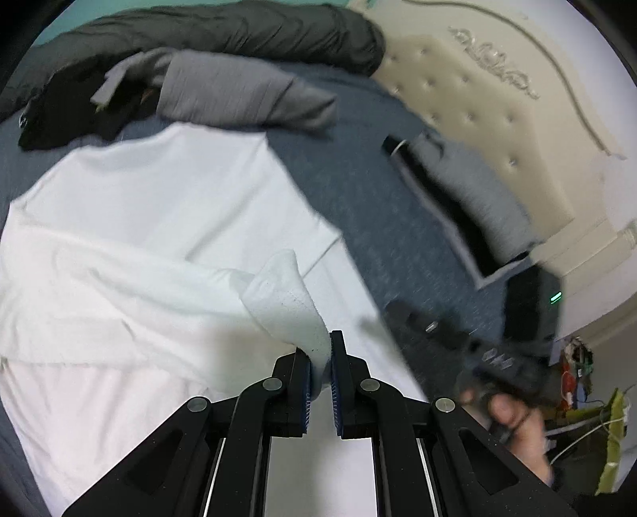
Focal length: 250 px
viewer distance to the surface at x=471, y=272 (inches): 16.1
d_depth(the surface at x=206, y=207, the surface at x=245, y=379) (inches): 2.5
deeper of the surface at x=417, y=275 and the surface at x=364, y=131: surface at x=364, y=131
